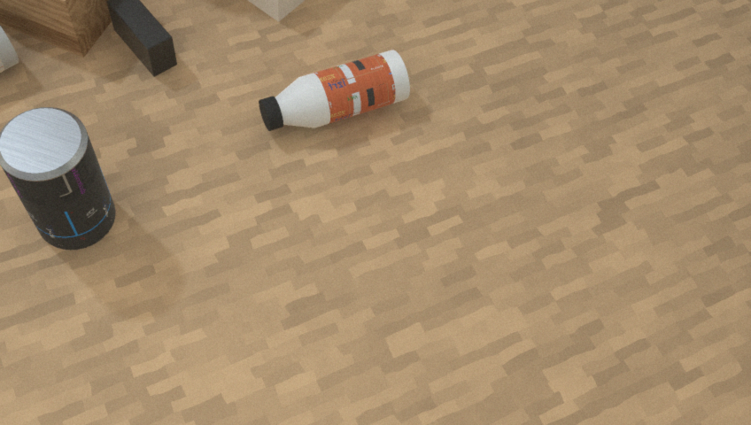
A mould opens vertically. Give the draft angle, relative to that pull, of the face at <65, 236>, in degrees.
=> 0°
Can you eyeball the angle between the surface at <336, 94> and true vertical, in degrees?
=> 55°
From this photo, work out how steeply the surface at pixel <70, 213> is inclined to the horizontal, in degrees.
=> 90°
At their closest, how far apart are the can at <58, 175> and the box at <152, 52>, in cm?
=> 13.1 cm
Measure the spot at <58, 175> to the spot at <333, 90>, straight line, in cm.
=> 25.8 cm
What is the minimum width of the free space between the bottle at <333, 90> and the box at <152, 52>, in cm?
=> 10.2 cm
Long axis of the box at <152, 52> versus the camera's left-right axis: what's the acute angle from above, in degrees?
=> 50°
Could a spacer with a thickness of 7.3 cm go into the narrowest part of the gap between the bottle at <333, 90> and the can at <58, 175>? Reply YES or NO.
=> YES
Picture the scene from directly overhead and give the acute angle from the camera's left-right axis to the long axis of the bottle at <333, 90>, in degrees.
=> 24°
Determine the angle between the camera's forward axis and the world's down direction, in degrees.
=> 29°
